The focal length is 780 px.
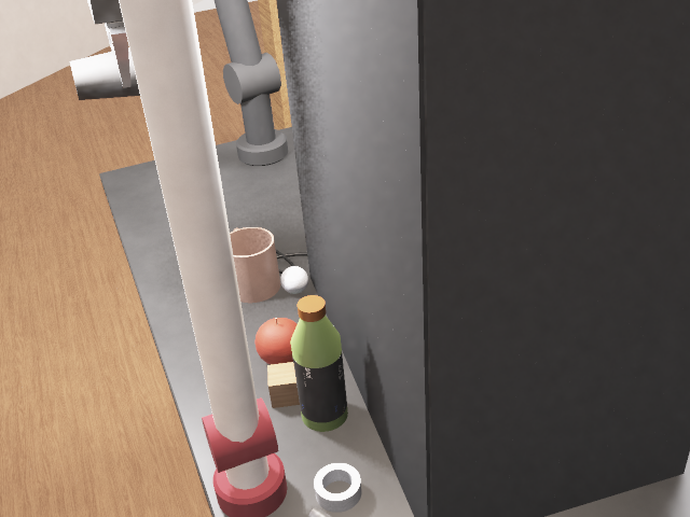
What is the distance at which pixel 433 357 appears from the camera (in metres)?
0.624

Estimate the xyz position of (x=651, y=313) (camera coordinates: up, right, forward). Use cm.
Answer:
(-4.8, 26.4, 67.0)

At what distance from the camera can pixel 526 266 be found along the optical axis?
59.9 cm

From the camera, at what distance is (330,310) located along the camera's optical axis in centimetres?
104.2

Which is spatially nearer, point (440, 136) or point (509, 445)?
point (440, 136)

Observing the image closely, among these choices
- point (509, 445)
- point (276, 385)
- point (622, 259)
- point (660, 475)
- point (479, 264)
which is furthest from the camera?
point (276, 385)

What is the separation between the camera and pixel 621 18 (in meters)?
0.504

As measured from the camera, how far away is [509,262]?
0.591 meters

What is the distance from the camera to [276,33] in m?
2.738

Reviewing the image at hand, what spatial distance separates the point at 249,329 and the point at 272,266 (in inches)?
3.79

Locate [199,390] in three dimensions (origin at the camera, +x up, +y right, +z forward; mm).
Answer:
(-166, -182, 980)

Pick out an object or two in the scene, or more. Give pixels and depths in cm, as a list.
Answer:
- bottle (318, 367): 85.1 cm
- mug (256, 267): 108.7 cm
- ball (294, 280): 110.4 cm

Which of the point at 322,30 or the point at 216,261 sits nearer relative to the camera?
the point at 216,261

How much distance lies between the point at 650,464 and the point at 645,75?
44.0 cm

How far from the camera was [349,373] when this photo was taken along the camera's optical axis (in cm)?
98.6

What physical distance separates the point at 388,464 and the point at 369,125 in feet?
1.336

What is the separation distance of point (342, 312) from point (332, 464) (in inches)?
7.59

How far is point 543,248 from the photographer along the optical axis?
0.593 metres
